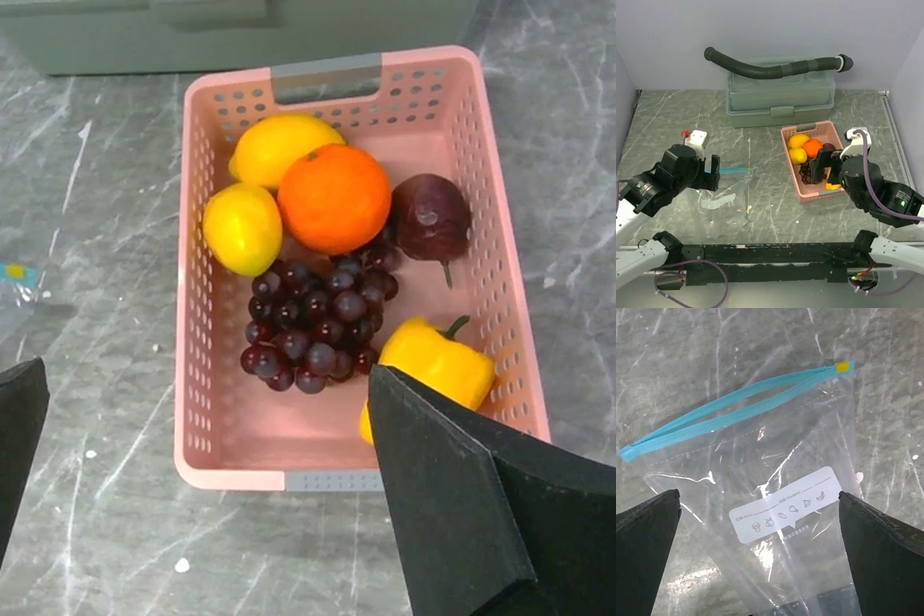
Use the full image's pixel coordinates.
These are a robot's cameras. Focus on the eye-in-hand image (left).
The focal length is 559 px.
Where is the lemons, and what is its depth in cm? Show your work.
Pixel: (243, 226)
Opposite edges: (208, 248), (279, 212)
Apparent size = sqrt((279 - 208)^2 + (248 - 212)^2) = 80 px
Actual size ≈ 5.2 cm
Distance from the camera = focal length * actual size / apparent size = 559 * 5.2 / 80 = 36.3 cm
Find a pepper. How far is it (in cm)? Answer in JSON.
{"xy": [433, 366], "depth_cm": 33.1}
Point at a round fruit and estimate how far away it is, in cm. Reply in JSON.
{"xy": [430, 215], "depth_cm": 38.2}
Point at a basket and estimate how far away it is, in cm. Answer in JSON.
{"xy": [200, 320], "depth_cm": 39.3}
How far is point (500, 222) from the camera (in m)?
0.341
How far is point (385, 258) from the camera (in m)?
0.406
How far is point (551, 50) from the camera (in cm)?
46.8
